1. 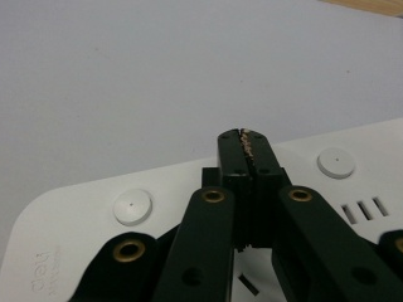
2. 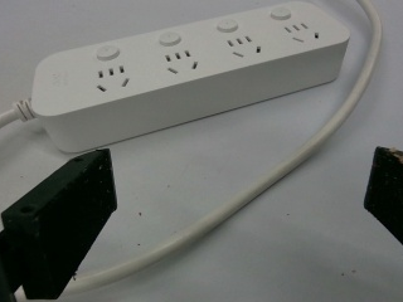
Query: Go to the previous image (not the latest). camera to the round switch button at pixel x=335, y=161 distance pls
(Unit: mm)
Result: Close to 113 mm.
